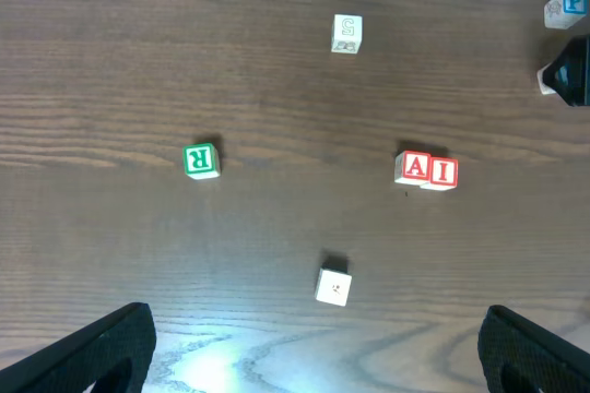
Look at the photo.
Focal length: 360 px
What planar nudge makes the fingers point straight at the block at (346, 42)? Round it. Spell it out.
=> Right: four centimetres, up: five centimetres
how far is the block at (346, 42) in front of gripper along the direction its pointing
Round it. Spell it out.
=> Thirty-five centimetres
